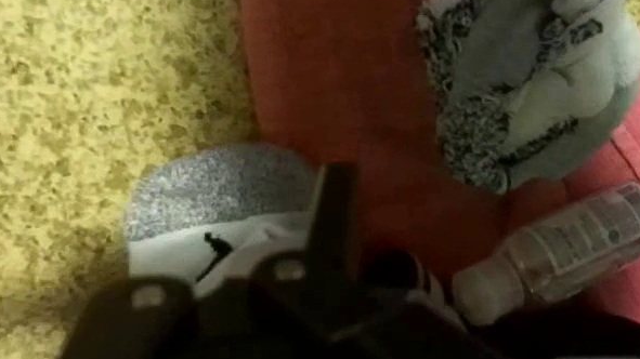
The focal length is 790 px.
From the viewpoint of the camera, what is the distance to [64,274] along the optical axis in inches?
13.29

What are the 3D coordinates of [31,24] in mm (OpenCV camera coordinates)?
(-107, -59, 314)

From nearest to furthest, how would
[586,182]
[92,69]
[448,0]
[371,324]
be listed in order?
[371,324] < [448,0] < [92,69] < [586,182]

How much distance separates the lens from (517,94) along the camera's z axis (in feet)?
0.927

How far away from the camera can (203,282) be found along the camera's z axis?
333 millimetres

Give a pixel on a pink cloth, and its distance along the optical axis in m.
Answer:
(339, 54), 0.325 m

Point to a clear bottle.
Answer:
(589, 238)

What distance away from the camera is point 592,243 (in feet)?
1.046

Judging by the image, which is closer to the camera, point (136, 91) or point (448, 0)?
point (448, 0)

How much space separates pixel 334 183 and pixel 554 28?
0.576ft

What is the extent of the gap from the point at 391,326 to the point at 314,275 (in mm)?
23

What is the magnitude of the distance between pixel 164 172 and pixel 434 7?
0.127 meters

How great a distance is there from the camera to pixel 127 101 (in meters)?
0.325

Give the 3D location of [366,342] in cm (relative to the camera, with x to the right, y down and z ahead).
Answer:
(0.6, 1.9, 9.4)

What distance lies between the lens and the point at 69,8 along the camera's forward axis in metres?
0.315

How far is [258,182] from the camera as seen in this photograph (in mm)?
329

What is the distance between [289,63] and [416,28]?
0.055 metres

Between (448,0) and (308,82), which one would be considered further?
(308,82)

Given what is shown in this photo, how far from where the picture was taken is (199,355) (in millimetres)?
114
